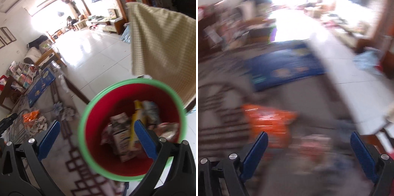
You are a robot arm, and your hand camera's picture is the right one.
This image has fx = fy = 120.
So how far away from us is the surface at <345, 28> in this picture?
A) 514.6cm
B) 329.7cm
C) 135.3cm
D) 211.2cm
D
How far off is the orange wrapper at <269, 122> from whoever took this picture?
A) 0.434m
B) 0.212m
B
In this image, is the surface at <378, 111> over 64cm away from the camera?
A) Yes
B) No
A
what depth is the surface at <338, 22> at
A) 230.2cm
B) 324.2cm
A
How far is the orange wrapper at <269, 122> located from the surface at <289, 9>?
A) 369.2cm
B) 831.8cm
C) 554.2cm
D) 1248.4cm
C
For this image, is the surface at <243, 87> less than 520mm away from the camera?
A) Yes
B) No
A
